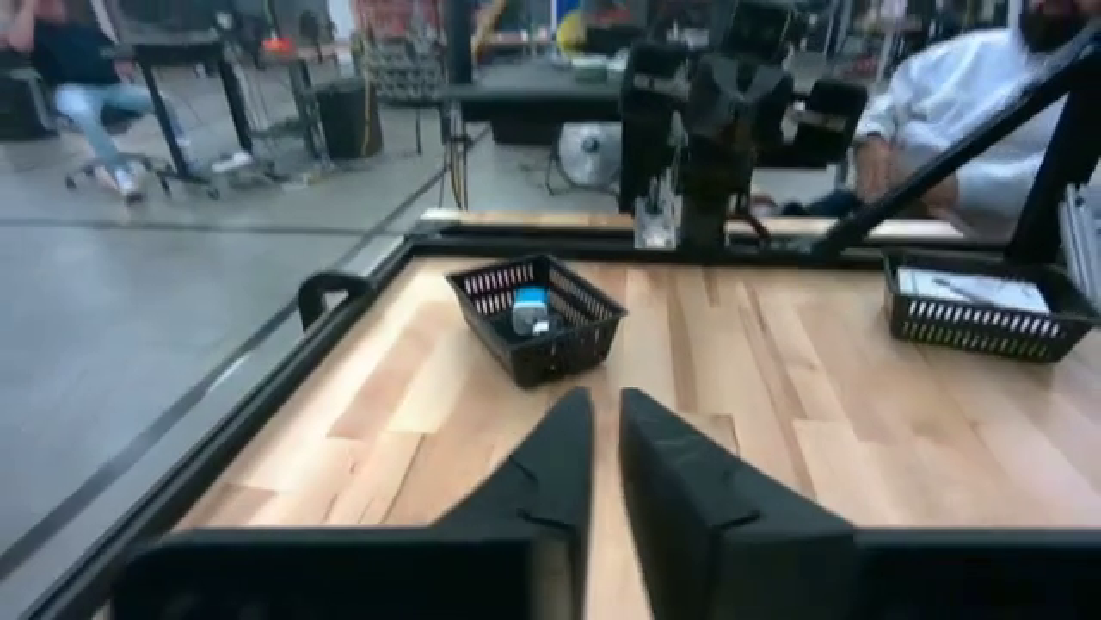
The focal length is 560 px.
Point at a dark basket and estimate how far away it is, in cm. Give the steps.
Location: (541, 359)
Edges: (479, 334), (604, 295)
Size in the image = √((604 − 479)² + (334 − 295)²) = 131 px
Physical size ≈ 12.0 cm
Depth = focal length × physical size ÷ size in the image = 560 × 12.0 ÷ 131 = 51.3 cm
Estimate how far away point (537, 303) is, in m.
0.544
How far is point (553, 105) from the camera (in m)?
1.041
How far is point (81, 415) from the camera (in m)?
1.863
